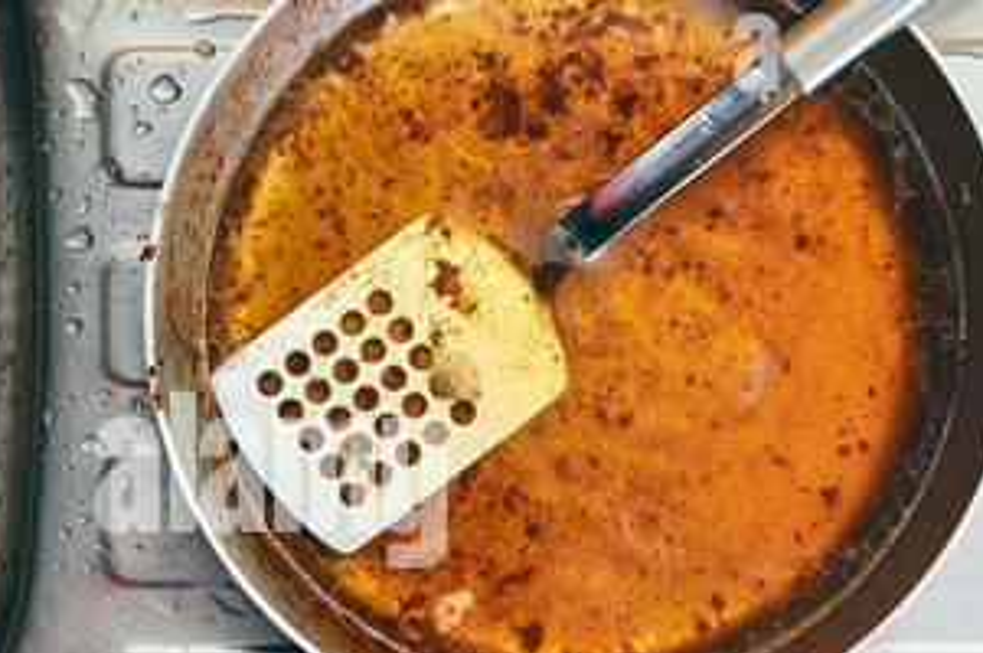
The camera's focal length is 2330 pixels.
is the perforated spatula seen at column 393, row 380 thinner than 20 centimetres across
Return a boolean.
True
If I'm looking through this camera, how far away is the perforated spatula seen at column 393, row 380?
69.8 centimetres.
